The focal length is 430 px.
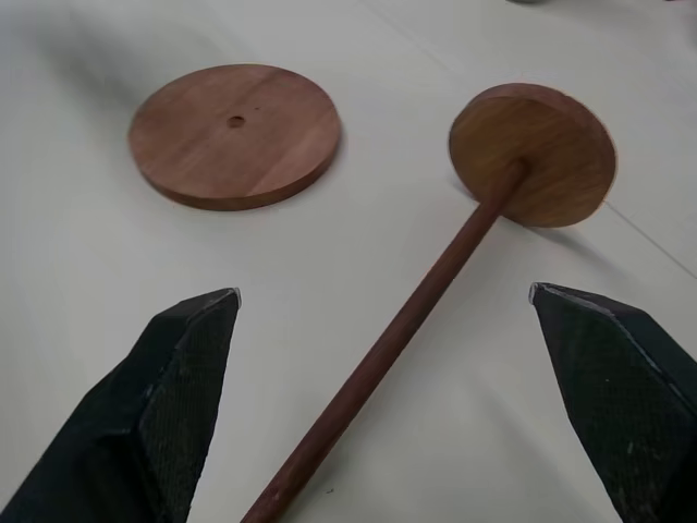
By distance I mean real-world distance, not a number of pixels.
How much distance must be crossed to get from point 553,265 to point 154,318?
0.699 ft

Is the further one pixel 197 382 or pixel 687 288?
pixel 687 288

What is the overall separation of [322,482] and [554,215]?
173 millimetres

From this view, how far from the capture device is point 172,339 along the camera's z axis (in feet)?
0.227

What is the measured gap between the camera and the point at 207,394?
0.081 metres

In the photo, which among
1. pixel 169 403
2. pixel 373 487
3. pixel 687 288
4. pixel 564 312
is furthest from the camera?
pixel 687 288

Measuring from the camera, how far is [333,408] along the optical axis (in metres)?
0.149

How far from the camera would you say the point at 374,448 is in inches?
6.59

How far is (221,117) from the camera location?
276mm

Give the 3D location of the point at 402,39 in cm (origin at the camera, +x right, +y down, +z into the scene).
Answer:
(5.2, -19.2, 36.9)

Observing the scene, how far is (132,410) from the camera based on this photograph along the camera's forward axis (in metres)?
0.057

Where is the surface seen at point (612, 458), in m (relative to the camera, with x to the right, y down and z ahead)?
(0.046, 0.033, 0.072)

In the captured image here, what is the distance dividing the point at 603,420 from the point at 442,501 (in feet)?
0.342

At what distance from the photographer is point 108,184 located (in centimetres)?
25.3

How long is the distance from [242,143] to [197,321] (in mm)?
208

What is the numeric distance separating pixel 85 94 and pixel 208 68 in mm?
89

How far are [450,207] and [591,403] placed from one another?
0.182 metres

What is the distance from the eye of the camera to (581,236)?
0.243m

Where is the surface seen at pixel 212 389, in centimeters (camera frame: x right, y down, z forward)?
(-2.6, 2.5, 8.5)

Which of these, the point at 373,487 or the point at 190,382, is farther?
the point at 373,487

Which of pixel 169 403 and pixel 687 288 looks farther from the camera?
pixel 687 288

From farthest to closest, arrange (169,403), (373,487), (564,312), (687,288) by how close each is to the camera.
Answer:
(687,288)
(373,487)
(564,312)
(169,403)

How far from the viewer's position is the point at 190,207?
245mm
